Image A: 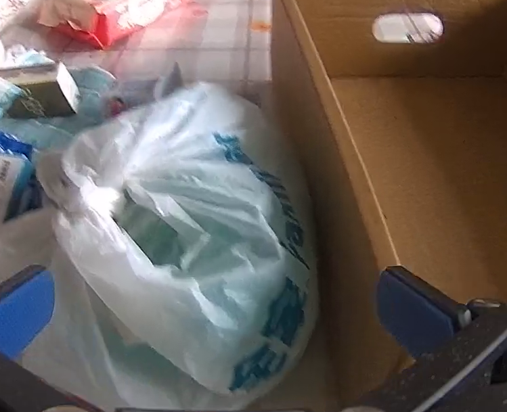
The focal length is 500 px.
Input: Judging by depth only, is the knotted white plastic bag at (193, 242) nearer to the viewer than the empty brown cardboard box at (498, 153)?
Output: yes
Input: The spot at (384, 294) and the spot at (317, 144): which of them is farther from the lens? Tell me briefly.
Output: The spot at (317, 144) is the farther one.
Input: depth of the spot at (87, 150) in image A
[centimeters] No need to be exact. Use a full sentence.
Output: The spot at (87, 150) in image A sits about 27 cm away.
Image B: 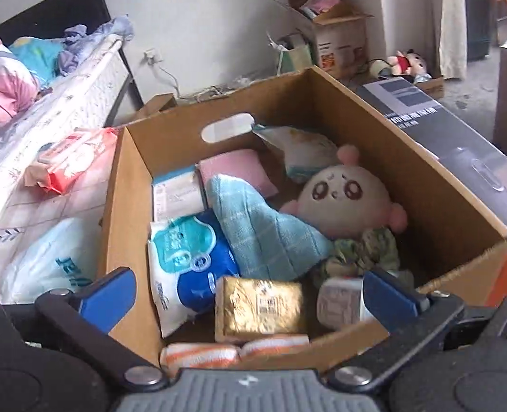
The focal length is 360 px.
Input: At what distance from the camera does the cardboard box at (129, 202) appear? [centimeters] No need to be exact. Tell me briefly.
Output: Somewhere near 38 cm.
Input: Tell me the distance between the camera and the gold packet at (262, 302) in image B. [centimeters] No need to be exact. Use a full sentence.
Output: The gold packet at (262, 302) in image B sits about 30 cm away.
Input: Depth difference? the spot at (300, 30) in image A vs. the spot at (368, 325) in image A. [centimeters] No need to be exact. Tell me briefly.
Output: It's 13 cm farther away.
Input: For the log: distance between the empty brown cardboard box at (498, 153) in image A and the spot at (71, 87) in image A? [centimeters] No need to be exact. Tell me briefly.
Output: About 41 cm, straight-line.
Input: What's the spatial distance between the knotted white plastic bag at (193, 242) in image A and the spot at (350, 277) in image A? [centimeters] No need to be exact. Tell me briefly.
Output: It comes to 8 cm.
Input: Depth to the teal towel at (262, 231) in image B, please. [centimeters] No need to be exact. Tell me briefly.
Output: That's 36 cm.
